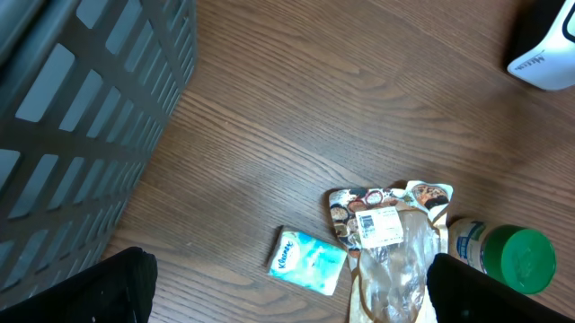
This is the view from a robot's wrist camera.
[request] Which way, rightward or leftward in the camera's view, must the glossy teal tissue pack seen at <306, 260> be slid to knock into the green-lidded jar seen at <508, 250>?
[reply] rightward
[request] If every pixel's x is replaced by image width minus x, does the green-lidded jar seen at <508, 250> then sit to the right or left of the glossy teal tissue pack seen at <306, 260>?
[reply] left
